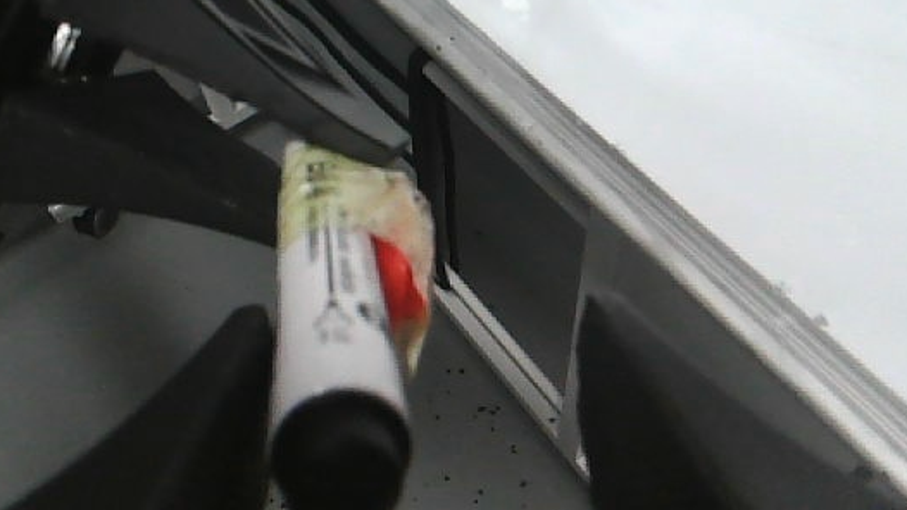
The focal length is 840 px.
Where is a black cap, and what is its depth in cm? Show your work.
Position in the image: (344, 443)
Endpoints: (271, 463), (407, 463)
Size in the image = 407 - 271 = 136 px
True size ≈ 1.4 cm
Depth = focal length × true size / size in the image = 840 × 1.4 / 136 = 8.6 cm
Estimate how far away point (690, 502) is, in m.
0.074
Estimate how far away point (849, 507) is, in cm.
6.6
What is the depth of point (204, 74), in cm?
16.0
